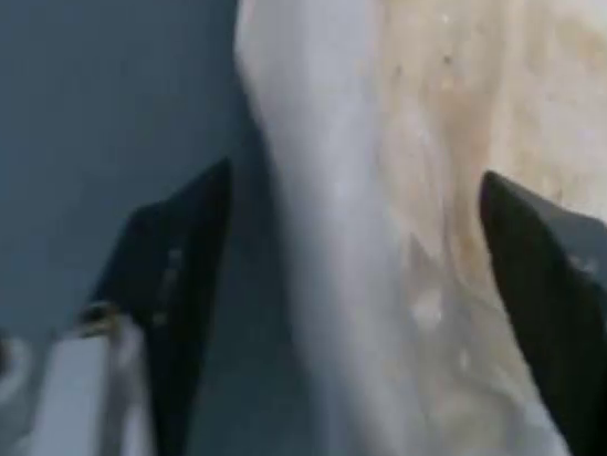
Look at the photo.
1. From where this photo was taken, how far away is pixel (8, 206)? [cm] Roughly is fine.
That's 11 cm.
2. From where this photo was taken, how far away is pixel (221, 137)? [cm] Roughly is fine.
That's 14 cm.
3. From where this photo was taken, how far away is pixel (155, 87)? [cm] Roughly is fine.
That's 13 cm.
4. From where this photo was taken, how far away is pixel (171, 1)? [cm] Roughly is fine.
That's 13 cm.
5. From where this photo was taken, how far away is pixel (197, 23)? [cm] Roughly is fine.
That's 14 cm.
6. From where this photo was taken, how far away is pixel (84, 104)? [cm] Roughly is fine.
That's 12 cm.
